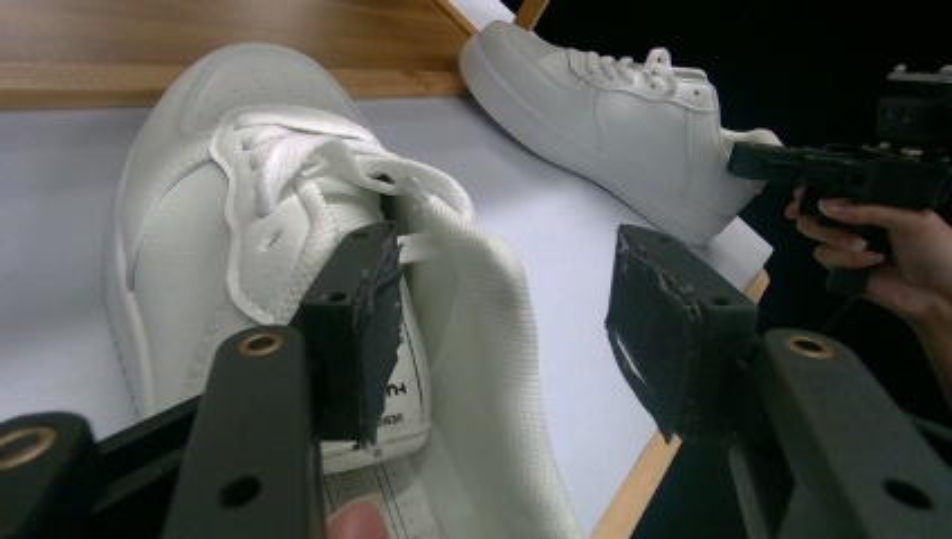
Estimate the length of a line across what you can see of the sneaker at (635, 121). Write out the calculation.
Actual size ≈ 25.5 cm
Edge pixels: (484, 30), (755, 194)
Size in the image = √((755 - 484)² + (194 - 30)²) = 317 px
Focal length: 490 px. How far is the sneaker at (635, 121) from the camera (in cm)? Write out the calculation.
Depth = focal length · actual size / size in the image = 490 · 25.5 / 317 = 39.4 cm
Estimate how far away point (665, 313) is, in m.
0.087
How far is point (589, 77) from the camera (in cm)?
36.9
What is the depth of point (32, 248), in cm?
16.9
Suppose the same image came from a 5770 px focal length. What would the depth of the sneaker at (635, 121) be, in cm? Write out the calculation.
Depth = focal length · actual size / size in the image = 5770 · 25.5 / 317 = 464.1 cm
